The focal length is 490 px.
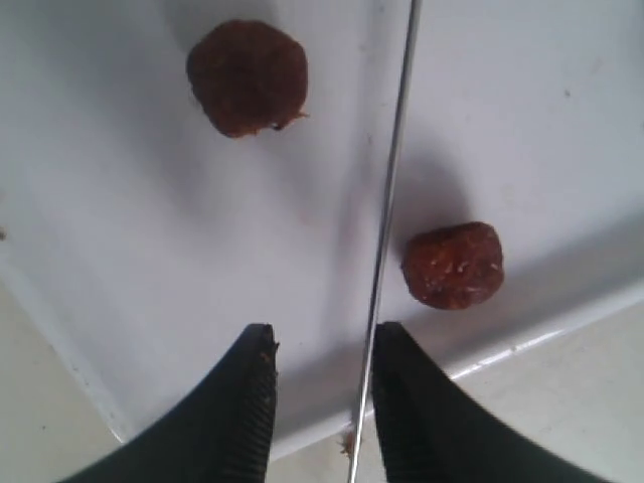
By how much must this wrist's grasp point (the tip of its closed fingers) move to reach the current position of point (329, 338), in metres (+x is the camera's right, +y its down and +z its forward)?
(0.001, 0.001, 0.029)

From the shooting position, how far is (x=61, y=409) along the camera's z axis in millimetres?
158

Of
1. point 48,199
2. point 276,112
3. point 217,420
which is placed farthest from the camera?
point 48,199

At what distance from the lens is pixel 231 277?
144 millimetres

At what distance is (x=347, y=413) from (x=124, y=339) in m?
0.07

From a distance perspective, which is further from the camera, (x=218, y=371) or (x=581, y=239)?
(x=581, y=239)

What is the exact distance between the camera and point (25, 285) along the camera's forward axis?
0.14 m

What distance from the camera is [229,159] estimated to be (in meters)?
0.14

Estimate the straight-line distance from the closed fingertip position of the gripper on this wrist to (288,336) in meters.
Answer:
0.03

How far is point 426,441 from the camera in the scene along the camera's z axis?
2.80 inches

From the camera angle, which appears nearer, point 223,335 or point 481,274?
point 481,274

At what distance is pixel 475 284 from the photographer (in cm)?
12.4

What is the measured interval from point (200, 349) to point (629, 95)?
0.453 ft

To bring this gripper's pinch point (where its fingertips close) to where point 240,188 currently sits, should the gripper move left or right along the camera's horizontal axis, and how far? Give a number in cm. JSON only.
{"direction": "left", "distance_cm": 2.3}

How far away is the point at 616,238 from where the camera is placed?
0.458 feet

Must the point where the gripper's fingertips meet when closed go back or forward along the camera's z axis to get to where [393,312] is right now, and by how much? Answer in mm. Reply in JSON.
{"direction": "forward", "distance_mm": 26}

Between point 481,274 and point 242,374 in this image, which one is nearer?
point 242,374

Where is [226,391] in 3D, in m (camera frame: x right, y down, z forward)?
(-0.016, 0.029, 0.085)

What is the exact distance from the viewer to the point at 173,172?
0.446 feet

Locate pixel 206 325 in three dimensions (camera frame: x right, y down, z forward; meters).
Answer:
(-0.034, 0.031, 0.148)

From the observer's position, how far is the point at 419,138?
0.13 metres

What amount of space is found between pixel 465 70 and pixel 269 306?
85 mm

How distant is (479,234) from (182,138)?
82 mm

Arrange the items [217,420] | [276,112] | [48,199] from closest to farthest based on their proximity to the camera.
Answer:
[217,420] → [276,112] → [48,199]

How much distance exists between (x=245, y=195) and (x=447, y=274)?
58 mm

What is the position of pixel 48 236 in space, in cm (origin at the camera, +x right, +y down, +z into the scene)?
(-7.6, 0.4, 14.1)

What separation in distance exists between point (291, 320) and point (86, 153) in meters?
0.07
